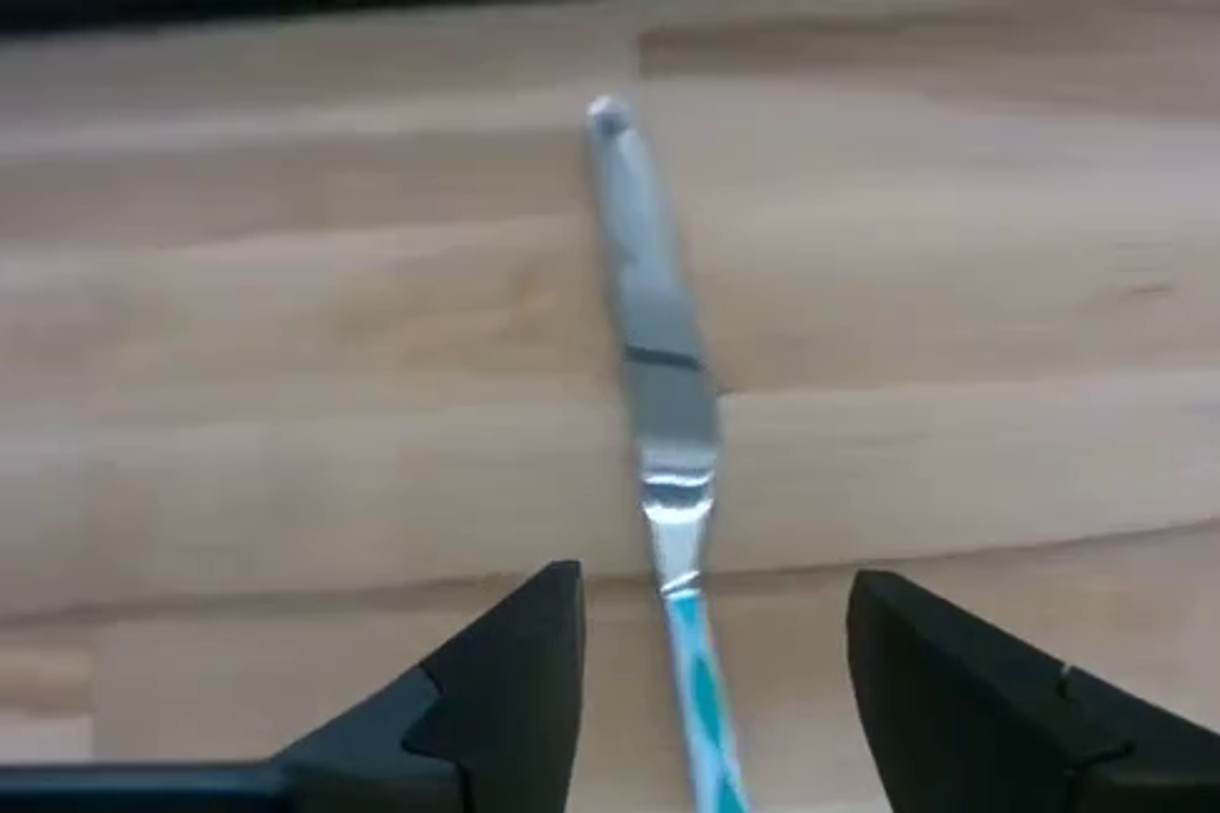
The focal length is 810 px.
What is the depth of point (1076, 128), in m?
0.174
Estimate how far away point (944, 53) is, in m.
0.177
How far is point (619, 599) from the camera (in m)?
0.171
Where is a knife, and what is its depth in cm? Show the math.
Location: (652, 325)
Endpoints: (639, 503), (713, 491)
Apparent size = sqrt((713 - 639)**2 + (503 - 491)**2) = 75 px
True size ~ 1.6 cm
Distance from the camera = focal length * true size / apparent size = 810 * 1.6 / 75 = 17.3 cm
